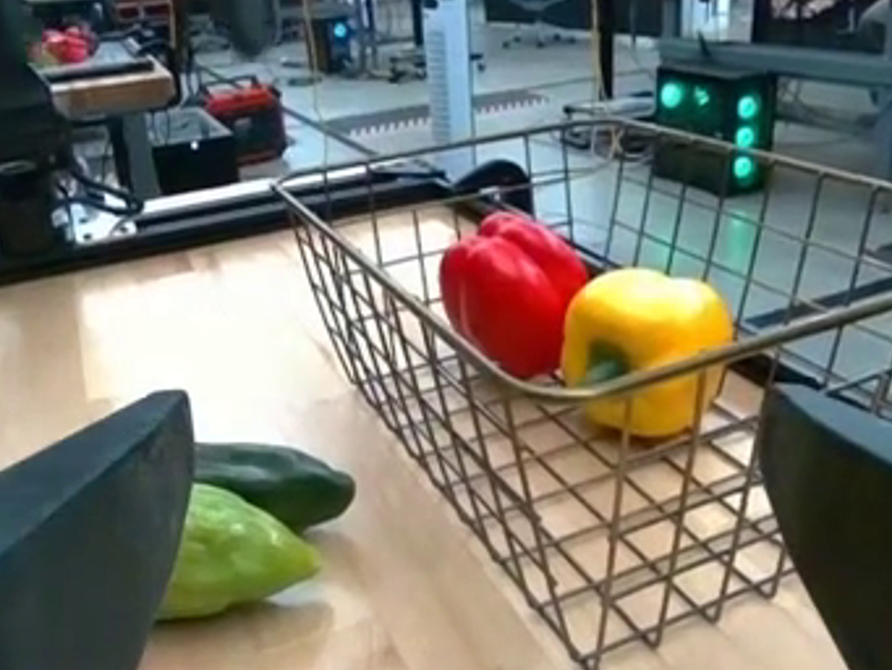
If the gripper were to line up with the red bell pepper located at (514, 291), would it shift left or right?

Right

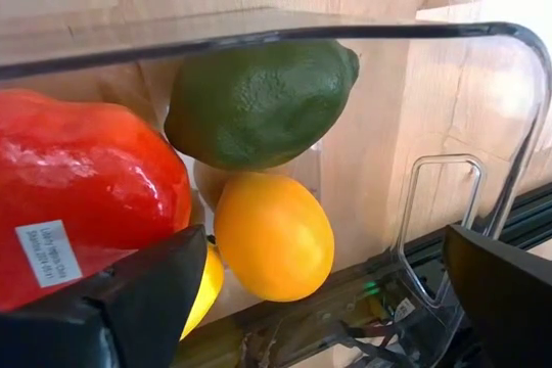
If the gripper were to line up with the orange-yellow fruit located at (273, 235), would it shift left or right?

Left

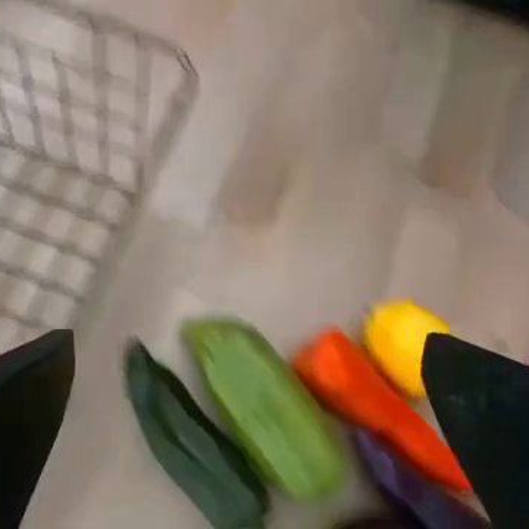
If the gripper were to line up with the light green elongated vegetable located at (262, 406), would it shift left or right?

Right

